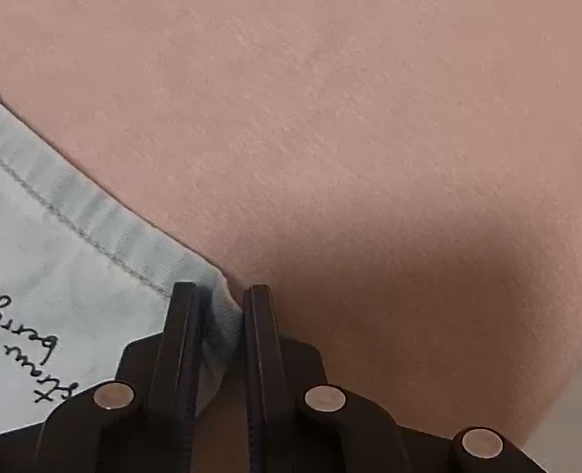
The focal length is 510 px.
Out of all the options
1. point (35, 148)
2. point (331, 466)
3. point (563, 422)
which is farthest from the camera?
point (35, 148)

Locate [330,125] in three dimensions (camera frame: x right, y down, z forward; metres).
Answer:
(0.011, -0.030, 0.138)

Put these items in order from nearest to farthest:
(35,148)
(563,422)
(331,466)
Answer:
1. (331,466)
2. (563,422)
3. (35,148)

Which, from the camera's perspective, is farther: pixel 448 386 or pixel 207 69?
pixel 207 69

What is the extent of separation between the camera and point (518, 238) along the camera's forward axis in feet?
0.412

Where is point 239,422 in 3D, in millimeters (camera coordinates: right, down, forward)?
(-11, 45, 117)

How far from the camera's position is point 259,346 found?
0.091 metres

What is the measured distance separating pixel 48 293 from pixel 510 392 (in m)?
0.119

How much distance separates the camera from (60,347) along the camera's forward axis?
11.5 centimetres

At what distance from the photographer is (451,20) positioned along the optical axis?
146mm

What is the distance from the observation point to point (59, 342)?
116 mm

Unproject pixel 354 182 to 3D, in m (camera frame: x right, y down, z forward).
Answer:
(0.017, -0.014, 0.133)

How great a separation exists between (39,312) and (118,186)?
1.64 inches

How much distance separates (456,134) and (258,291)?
70mm

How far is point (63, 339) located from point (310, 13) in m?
0.120

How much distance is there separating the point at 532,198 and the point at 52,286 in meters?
0.129

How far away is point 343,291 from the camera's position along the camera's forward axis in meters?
0.125

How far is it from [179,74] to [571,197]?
121 mm

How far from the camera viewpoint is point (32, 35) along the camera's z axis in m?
0.159

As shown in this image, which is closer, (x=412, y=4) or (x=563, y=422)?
(x=563, y=422)

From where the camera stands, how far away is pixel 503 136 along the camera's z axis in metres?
0.133

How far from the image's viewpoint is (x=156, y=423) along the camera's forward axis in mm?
74
